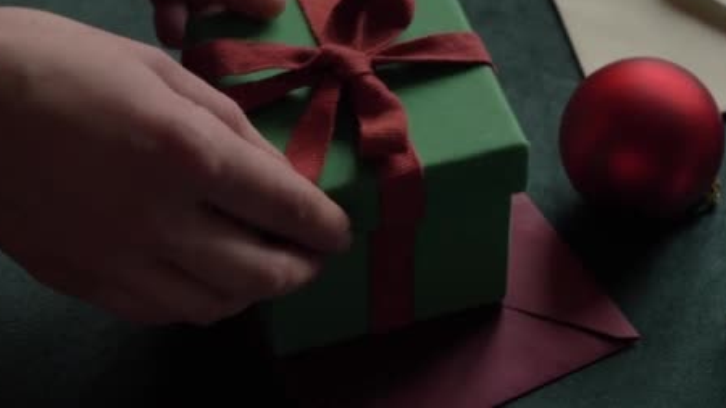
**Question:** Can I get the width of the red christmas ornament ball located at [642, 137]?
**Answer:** 6.0 centimeters.

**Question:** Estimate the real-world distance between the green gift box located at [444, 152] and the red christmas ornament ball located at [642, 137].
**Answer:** 9.1 centimeters.

